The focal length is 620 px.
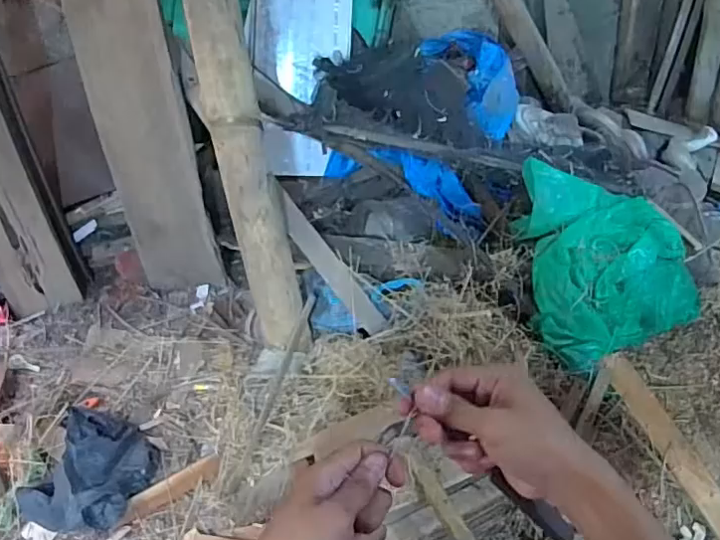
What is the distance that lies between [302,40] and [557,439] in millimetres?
1096

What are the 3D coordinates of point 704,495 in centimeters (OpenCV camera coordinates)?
(53.6, 34.4, 79.6)

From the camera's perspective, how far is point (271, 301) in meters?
1.005

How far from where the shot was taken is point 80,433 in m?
0.938

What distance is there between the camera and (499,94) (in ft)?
4.238

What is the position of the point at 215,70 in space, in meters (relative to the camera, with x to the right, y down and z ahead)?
(-0.214, -0.298, 0.865)

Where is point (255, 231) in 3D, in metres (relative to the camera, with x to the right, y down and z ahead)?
(-0.165, -0.062, 0.962)

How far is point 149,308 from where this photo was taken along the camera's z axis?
47.66 inches

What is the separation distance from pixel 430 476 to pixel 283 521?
377 mm

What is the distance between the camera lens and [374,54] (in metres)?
1.148

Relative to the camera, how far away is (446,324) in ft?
3.308

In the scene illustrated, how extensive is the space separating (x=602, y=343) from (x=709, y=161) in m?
0.757

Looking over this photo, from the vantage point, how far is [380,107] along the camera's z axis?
3.471ft

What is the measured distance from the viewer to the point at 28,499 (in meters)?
0.878

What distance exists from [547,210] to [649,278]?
8.44 inches

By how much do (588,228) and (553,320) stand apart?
0.175m

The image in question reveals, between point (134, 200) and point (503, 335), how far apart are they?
0.725 metres

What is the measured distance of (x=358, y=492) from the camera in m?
0.360
